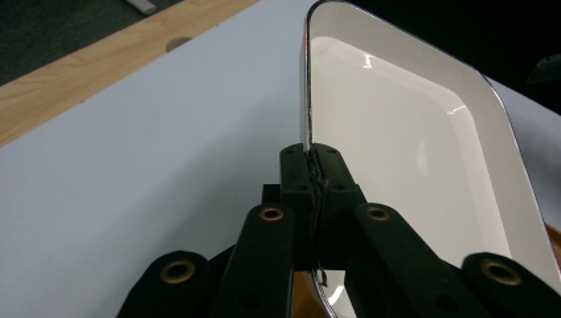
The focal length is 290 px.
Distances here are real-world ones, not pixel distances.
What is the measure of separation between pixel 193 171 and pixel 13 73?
1231mm

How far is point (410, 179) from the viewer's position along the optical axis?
0.167 meters

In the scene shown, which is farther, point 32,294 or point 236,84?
point 236,84

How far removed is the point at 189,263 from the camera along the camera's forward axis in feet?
0.195

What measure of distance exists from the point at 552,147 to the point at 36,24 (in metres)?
1.691

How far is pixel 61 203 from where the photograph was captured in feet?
0.785

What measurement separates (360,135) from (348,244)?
0.101 m

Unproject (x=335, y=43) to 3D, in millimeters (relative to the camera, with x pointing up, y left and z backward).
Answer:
(75, -35, -185)

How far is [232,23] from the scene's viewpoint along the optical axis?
1.322 feet

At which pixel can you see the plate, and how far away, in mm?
(410, 153), 174 mm

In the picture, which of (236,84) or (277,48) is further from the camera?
(277,48)

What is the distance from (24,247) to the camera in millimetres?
218

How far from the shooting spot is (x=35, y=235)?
224mm

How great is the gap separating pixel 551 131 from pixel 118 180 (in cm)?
52.1

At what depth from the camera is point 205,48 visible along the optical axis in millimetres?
367

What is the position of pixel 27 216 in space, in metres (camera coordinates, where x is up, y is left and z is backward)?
(-0.046, 0.204, -0.230)

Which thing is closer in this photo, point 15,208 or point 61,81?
point 15,208

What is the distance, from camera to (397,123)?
0.587 feet
